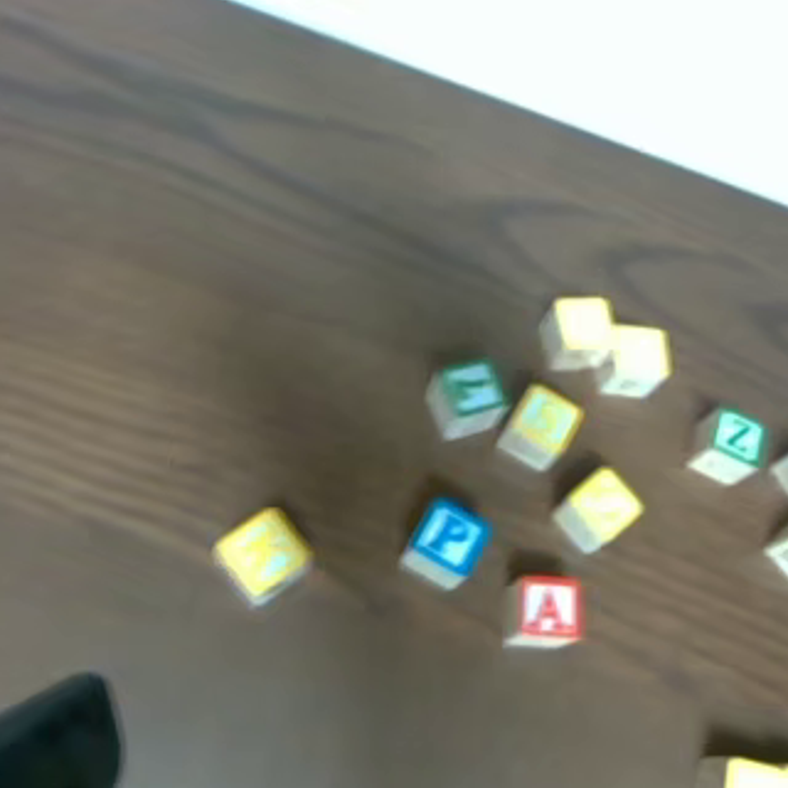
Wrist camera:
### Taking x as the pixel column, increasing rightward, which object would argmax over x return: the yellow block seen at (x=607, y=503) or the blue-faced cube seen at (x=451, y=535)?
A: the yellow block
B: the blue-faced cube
A

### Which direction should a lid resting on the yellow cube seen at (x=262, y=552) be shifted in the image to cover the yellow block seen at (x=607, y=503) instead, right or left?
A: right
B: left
A

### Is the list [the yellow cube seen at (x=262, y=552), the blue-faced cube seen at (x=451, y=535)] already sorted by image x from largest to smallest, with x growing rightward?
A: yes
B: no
B

